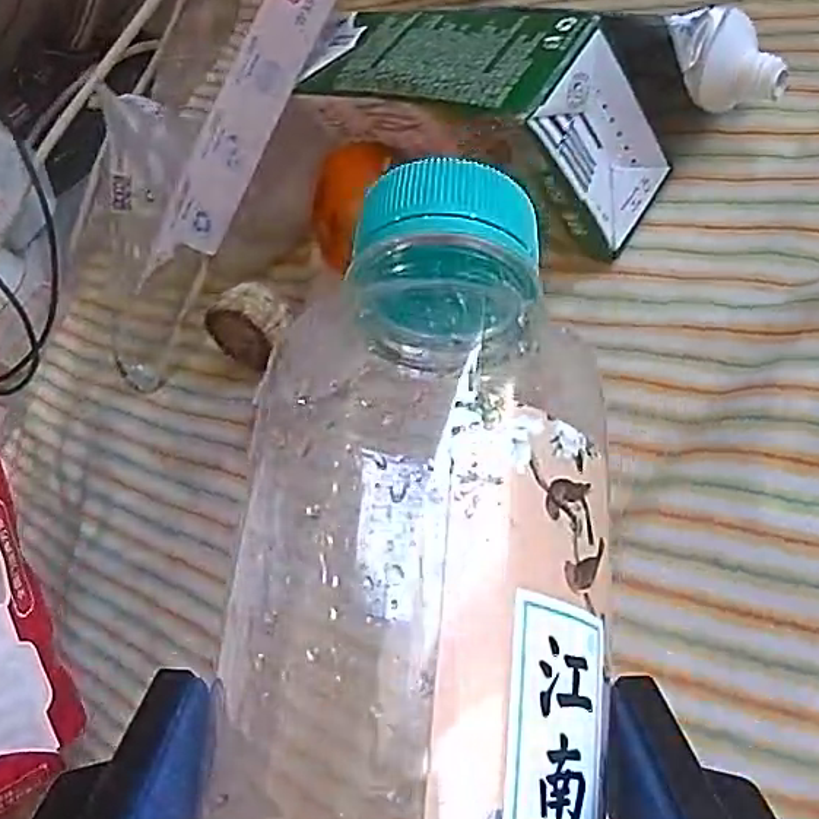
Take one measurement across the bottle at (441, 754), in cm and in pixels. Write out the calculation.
Physical size: about 4.6 cm
Opposite edges: (213, 742), (608, 763)
Apparent size = sqrt((608 - 213)^2 + (763 - 742)^2) = 396 px
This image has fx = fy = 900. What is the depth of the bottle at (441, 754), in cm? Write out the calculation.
Depth = focal length * physical size / apparent size = 900 * 4.6 / 396 = 10.5 cm
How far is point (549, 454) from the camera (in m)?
0.11
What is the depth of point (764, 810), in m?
0.08
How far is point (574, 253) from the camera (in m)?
0.26
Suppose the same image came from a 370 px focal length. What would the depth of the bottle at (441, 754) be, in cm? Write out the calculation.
Depth = focal length * physical size / apparent size = 370 * 4.6 / 396 = 4.3 cm
